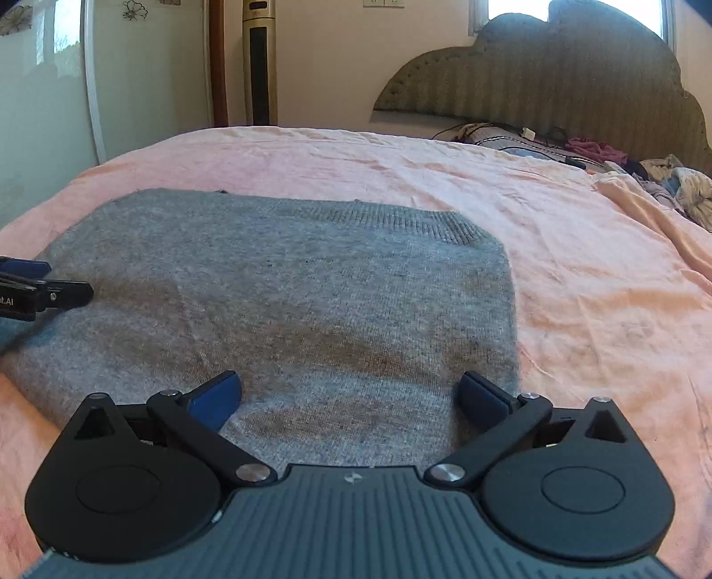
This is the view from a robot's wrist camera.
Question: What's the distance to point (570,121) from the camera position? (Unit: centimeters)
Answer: roughly 103.3 cm

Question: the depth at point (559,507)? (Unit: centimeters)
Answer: roughly 4.2 cm

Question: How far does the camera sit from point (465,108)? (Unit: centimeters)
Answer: roughly 113.3 cm

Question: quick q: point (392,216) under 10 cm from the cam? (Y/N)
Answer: N

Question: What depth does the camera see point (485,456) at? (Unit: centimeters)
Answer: roughly 6.2 cm

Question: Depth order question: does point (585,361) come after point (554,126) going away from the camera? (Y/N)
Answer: N

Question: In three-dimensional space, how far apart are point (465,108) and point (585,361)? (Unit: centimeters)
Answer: roughly 131.4 cm

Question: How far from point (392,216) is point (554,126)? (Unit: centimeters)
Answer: roughly 132.6 cm

